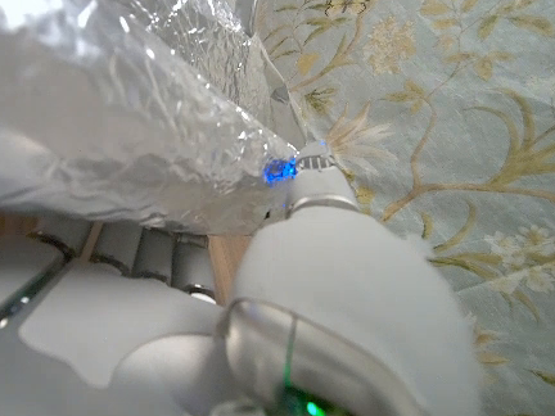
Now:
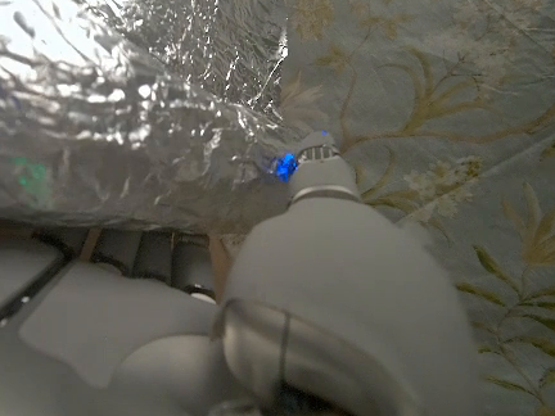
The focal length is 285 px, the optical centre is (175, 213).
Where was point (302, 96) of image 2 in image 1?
[368, 133]
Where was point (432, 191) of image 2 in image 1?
[520, 260]
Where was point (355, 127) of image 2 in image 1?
[428, 174]
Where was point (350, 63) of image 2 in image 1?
[428, 102]
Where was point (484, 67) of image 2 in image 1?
out of view
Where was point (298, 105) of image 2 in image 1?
[362, 142]
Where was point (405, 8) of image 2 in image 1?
[505, 45]
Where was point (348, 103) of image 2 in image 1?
[422, 146]
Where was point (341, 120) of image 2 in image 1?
[411, 163]
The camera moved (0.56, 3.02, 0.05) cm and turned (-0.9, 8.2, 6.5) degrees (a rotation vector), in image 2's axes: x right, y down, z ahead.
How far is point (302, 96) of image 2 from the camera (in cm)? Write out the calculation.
Match in image 1: (368, 133)
Lens distortion: small, but non-square pixels can throw off triangulation
Depth by eye: about 50.0 cm
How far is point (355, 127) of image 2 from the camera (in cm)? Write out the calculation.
Match in image 1: (428, 174)
Lens distortion: small, but non-square pixels can throw off triangulation
Depth by eye: about 45.6 cm
